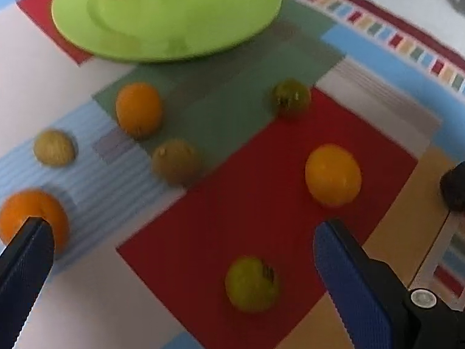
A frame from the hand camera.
**Does moving the small green fruit at <252, 284> a short way to the right in the image take it farther from the yellow-orange fruit at <333, 175>?**
no

**Rotate this picture by 180°. Which side is the orange at <22, 206> on relative to the small green fruit at <252, 284>, left or right?**
right

**If a pointer moved straight across the picture from left to right, would it pass the orange at <22, 206> before the dull green fruit at <290, 97>?**
yes

